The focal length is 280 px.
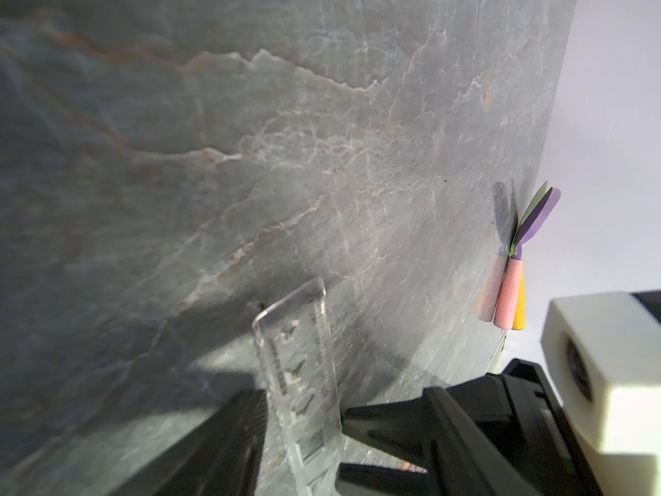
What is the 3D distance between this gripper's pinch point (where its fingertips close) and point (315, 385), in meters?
0.025

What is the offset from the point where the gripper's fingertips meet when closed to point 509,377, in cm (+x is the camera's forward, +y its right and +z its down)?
(2.7, 7.7, 0.5)

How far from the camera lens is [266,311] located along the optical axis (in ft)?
0.300

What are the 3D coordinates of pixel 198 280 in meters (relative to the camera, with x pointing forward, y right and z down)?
(0.072, -0.034, 0.008)

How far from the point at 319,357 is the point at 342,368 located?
0.076ft

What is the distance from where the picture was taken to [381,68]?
10.5 centimetres

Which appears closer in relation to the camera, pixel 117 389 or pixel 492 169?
pixel 117 389

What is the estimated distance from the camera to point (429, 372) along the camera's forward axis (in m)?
0.242

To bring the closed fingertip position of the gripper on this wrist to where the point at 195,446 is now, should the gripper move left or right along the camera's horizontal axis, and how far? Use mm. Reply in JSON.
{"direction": "left", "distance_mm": 43}

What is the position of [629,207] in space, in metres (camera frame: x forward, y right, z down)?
(0.394, 0.436, -0.056)

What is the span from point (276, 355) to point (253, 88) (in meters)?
0.078

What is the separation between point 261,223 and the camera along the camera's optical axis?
0.269 feet

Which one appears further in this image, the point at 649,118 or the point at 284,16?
the point at 649,118

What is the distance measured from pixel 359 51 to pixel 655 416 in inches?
4.72

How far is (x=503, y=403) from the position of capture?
0.115 meters

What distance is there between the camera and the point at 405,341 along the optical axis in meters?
0.186

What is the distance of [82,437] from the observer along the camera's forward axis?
0.062m

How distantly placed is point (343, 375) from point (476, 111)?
0.178 m

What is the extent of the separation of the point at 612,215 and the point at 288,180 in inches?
21.43

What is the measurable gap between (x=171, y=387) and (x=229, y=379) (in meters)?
0.018

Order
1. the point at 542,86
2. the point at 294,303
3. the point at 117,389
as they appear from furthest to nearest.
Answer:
the point at 542,86
the point at 294,303
the point at 117,389

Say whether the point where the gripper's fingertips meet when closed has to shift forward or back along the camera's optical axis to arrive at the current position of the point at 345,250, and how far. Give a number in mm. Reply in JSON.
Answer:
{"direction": "forward", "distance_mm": 19}

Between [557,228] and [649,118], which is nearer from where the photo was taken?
[649,118]

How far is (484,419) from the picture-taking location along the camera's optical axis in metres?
0.111

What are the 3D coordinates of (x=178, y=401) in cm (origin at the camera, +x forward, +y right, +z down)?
(7.6, -4.1, 3.8)

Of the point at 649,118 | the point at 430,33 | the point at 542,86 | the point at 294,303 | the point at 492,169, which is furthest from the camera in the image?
the point at 649,118

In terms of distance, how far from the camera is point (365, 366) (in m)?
0.152
